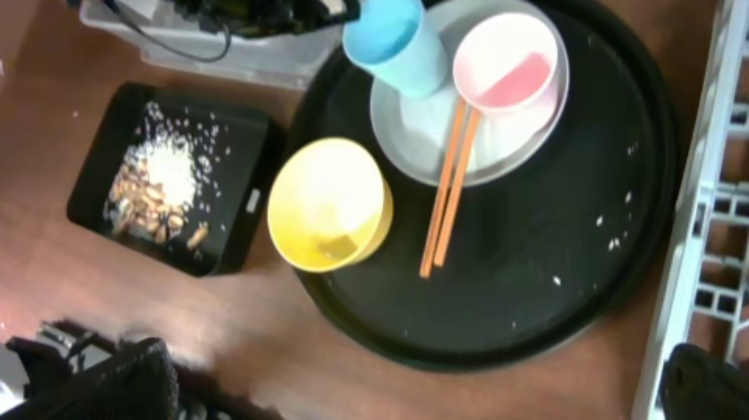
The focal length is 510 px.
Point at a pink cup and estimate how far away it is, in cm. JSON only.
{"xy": [506, 50], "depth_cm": 40.4}
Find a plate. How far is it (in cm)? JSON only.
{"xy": [410, 120], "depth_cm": 49.0}
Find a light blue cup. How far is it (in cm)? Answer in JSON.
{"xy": [407, 64], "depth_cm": 42.0}
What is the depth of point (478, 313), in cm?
41.6
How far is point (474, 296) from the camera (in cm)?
42.2
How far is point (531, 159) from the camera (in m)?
0.432
